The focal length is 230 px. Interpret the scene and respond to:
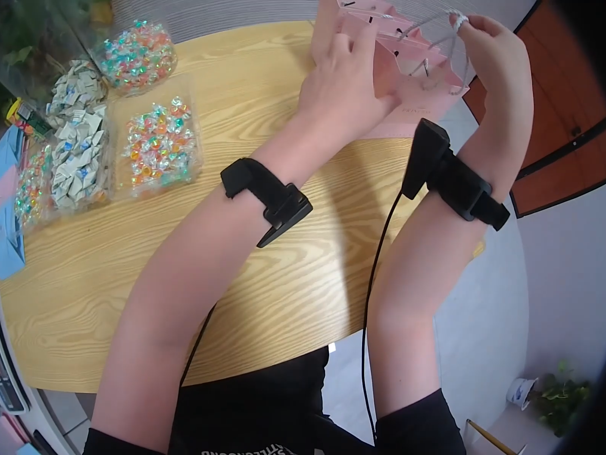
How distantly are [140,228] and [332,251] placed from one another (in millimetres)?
250

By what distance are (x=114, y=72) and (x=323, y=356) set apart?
63.8 centimetres

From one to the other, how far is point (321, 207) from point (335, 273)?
3.33 inches

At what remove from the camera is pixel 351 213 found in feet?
0.992

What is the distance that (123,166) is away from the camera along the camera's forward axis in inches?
10.17

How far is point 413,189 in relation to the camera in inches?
7.64

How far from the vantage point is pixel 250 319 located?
0.836ft

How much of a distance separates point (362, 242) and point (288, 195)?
15.6 cm

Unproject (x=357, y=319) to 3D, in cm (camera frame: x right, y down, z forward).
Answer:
(7.3, 11.8, 28.0)

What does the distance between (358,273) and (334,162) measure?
0.494 ft

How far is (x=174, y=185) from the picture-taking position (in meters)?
0.267

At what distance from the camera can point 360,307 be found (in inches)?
11.20

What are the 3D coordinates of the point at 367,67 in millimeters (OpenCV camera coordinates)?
(66, -148, 176)

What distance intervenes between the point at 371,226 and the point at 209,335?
24.8 cm

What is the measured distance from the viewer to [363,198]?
30.9 cm

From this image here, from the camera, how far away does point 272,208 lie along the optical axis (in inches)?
6.86

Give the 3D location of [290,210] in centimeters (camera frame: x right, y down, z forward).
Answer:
(-1.0, -1.4, 18.8)

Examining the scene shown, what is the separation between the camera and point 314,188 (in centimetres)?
29.9
